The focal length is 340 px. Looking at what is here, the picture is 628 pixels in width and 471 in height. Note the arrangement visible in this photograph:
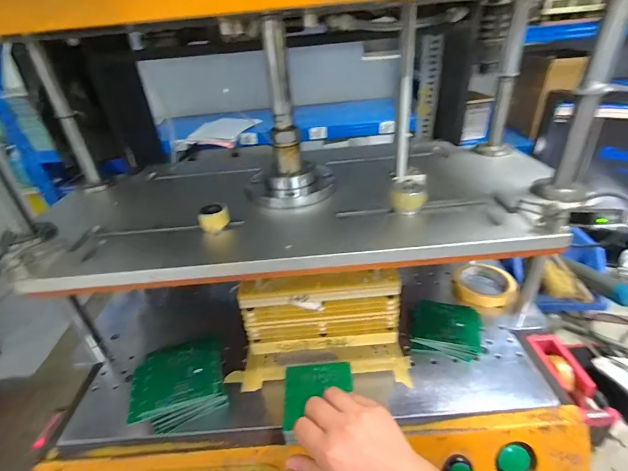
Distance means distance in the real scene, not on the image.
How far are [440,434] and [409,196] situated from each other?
0.278 meters

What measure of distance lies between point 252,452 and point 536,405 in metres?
0.337

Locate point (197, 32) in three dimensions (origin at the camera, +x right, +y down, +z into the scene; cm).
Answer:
(-19.2, -33.5, 56.2)

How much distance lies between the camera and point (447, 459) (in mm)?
385

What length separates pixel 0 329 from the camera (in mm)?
643

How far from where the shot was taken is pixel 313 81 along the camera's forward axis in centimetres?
165.2

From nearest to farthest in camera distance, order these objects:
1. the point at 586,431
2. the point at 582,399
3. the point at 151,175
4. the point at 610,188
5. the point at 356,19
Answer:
the point at 586,431 < the point at 582,399 < the point at 356,19 < the point at 151,175 < the point at 610,188

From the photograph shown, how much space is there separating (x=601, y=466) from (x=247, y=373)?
1.500ft

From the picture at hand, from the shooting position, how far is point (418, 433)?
0.396 meters

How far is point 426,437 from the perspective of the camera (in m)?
0.392

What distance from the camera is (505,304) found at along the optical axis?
54.1 centimetres

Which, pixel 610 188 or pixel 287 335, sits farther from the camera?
pixel 610 188

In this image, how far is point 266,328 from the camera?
17.32 inches

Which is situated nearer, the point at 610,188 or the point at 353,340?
the point at 353,340

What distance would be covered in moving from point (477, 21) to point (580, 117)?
254 mm

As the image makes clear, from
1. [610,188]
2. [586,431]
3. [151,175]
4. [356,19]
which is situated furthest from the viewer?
[610,188]

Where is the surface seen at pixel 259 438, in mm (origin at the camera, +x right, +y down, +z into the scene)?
(-64, 238, 399)

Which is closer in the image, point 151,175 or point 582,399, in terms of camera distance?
point 582,399

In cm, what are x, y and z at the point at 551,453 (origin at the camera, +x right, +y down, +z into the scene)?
(26.6, 24.5, 38.2)

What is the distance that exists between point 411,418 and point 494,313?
0.777 feet

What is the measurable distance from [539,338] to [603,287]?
0.539ft

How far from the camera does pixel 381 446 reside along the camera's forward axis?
0.302 metres

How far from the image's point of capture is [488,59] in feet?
2.022
